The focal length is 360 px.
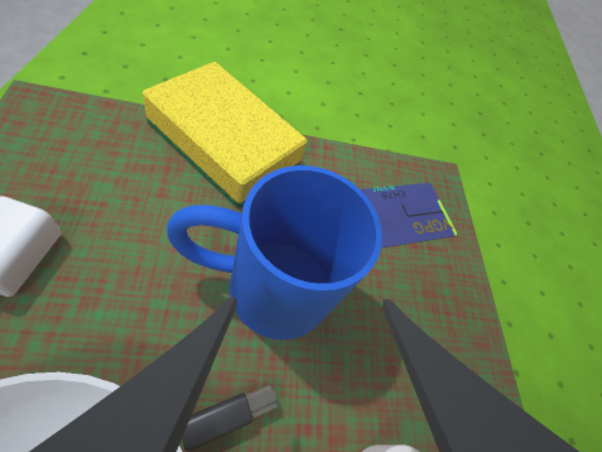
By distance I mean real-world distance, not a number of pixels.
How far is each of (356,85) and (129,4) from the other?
0.773 feet

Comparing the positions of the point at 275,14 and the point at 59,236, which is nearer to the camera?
the point at 59,236

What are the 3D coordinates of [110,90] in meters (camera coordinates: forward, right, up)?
(0.291, -0.153, 0.109)

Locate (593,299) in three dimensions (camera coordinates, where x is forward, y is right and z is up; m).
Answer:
(0.297, 0.242, -0.061)

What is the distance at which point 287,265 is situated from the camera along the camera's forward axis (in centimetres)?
24.3

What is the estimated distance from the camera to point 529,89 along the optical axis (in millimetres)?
450

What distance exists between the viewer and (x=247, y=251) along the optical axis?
158mm

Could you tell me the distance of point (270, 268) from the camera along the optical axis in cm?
15.1

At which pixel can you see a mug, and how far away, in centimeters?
(297, 240), 24.4 centimeters

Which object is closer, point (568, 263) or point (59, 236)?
point (59, 236)

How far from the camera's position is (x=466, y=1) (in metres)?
0.539

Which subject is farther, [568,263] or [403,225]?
[568,263]

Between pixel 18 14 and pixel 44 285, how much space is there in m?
1.675

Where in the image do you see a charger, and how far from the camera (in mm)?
(13, 244), 187 mm

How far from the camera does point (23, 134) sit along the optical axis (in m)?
0.252

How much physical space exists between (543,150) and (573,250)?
12.5 cm

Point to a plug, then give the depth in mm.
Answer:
[227, 417], 181 mm

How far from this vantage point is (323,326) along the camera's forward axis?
23.2 centimetres

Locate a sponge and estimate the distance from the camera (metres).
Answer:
(222, 129), 0.255 metres

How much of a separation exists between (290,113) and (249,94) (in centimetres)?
5.6

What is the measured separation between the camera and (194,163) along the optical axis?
0.874ft

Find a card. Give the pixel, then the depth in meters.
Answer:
[409,214], 0.296 meters
